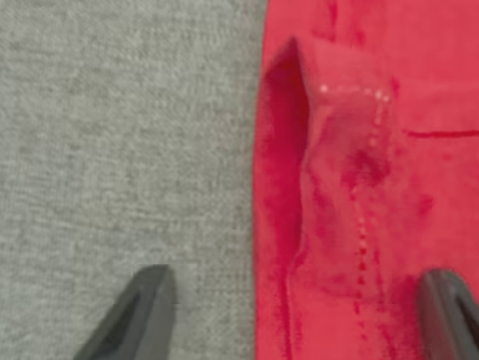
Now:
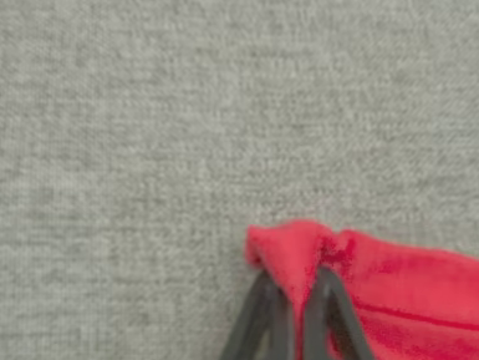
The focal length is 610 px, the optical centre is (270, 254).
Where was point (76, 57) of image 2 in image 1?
out of view
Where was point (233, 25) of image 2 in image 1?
out of view
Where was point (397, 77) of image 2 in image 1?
out of view
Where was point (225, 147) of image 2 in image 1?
out of view
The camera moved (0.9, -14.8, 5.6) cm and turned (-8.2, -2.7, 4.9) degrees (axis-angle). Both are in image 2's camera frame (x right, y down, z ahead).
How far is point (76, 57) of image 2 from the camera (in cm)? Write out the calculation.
Match in image 1: out of view, so can't triangulate
Depth by eye ≈ 10.3 cm
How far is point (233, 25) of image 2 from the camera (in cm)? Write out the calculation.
Match in image 1: out of view, so can't triangulate
Depth by eye ≈ 11.0 cm
